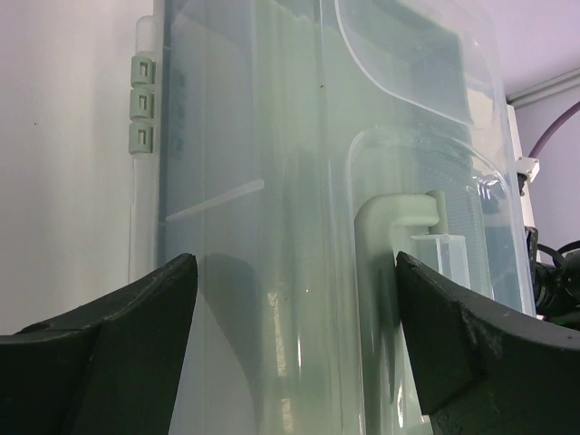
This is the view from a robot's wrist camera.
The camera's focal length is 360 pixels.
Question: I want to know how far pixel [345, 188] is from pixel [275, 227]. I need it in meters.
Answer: Approximately 0.035 m

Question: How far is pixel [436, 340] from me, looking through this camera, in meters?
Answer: Approximately 0.104 m

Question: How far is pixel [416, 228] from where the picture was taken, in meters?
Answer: Approximately 0.157 m

